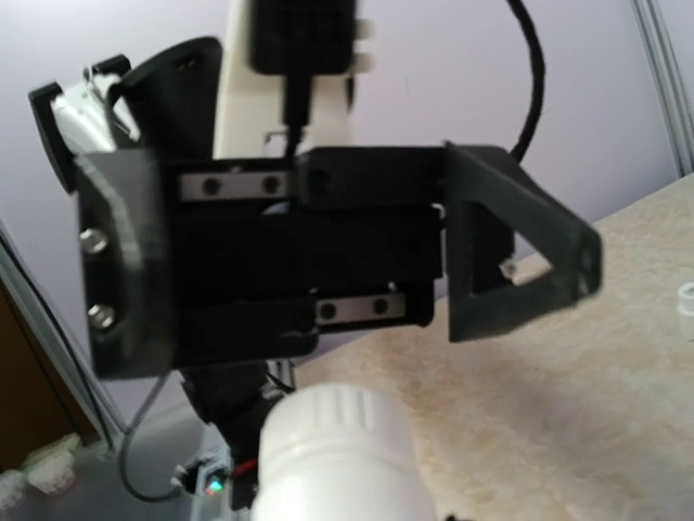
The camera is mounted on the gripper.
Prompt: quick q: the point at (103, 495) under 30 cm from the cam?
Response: Nope.

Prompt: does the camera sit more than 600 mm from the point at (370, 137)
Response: Yep.

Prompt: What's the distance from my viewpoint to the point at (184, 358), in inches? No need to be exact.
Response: Roughly 6 in.

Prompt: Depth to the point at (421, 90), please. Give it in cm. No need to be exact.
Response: Roughly 76 cm.

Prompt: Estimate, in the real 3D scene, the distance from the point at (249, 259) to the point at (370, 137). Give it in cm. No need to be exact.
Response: Roughly 62 cm.

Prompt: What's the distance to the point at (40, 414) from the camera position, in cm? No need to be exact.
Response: Roughly 135 cm.

